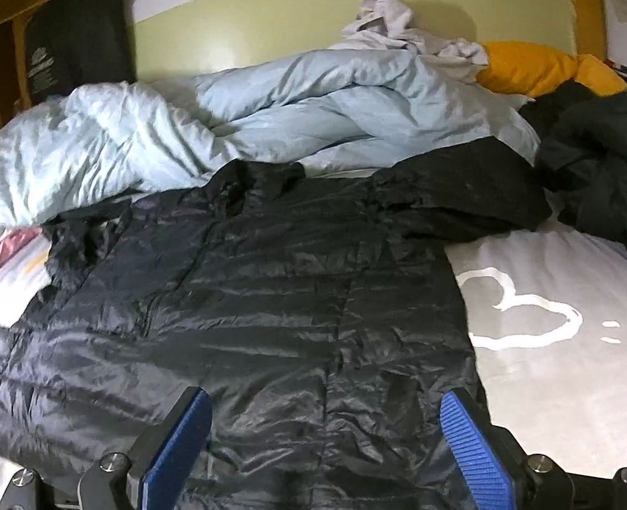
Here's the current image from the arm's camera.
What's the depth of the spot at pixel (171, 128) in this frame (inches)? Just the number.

25.1

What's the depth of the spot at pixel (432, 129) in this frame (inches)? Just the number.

23.6

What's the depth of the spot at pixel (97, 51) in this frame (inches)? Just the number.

34.7

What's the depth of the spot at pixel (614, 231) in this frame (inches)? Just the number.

12.8

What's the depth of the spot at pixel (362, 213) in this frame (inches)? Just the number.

17.0

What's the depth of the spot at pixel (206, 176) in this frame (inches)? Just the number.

25.2

